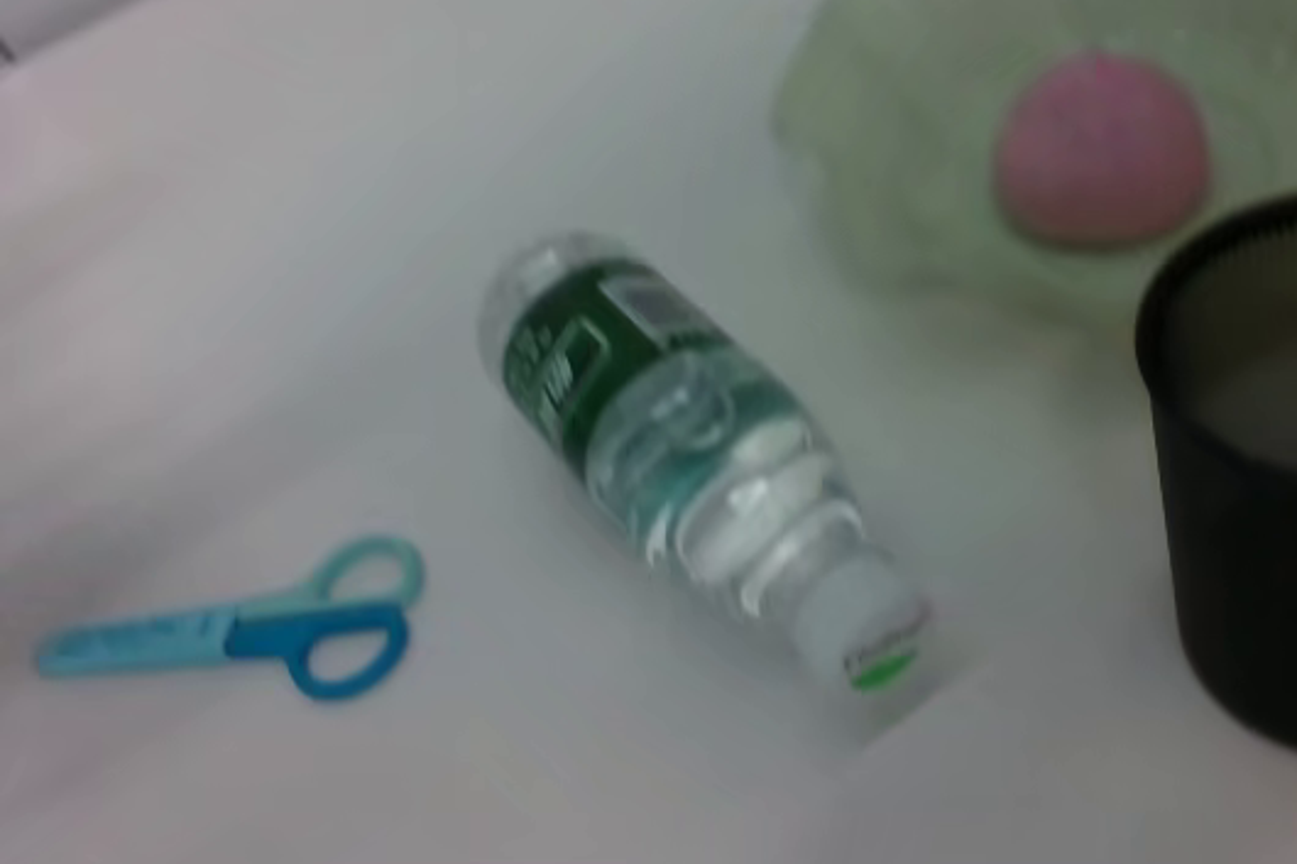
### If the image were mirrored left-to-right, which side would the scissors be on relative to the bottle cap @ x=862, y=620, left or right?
right

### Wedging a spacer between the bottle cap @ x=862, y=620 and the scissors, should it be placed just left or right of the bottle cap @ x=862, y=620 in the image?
left

